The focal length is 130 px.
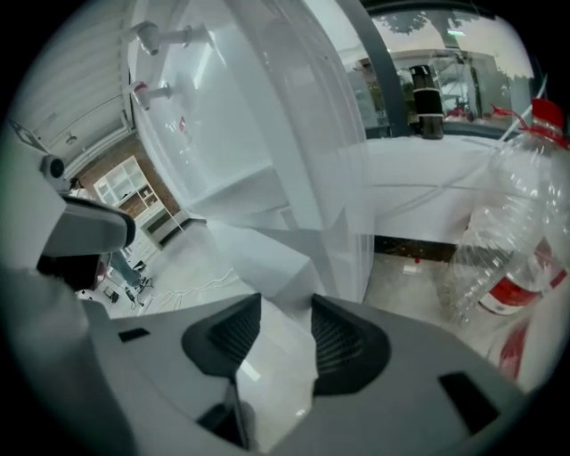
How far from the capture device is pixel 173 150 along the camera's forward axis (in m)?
0.191

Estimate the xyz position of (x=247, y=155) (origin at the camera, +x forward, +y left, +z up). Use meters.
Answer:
(0.123, 0.041, 0.074)

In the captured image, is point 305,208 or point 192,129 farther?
point 192,129

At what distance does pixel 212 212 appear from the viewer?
14.0cm

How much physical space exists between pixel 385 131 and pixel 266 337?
91.5 centimetres

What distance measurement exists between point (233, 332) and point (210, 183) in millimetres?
228

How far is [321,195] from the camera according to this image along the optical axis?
0.279 feet

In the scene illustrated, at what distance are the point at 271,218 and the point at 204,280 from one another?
0.909 m

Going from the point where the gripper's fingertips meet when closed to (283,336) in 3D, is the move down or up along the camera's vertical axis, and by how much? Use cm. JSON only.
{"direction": "down", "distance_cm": 29.7}

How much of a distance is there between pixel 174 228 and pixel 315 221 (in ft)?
11.074

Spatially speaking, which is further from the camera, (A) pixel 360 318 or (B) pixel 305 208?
(B) pixel 305 208

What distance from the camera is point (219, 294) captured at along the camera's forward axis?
0.629m

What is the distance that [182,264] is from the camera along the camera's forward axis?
3.554ft

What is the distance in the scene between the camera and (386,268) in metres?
0.409

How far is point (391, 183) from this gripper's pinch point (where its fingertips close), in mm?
399

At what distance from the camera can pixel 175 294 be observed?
74.5 cm

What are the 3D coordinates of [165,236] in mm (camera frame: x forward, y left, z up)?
(2283, 2614, -164)

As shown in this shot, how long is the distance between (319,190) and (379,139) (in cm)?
61.3

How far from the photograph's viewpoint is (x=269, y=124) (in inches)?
2.55

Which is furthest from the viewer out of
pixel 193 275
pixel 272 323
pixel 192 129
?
pixel 193 275

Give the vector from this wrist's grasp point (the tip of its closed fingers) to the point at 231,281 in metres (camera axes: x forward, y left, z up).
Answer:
(0.569, 0.301, -0.238)

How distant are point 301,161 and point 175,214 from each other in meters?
3.406

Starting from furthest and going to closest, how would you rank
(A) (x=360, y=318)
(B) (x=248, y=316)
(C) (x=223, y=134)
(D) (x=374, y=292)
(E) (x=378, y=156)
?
(D) (x=374, y=292), (E) (x=378, y=156), (C) (x=223, y=134), (B) (x=248, y=316), (A) (x=360, y=318)

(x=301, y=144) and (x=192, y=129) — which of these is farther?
(x=192, y=129)

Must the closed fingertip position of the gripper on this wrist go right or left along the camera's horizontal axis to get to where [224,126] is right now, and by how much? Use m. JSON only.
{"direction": "left", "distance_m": 0.058}

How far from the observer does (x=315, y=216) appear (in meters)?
0.093

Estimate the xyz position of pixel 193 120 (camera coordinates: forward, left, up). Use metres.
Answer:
(0.130, 0.127, 0.147)
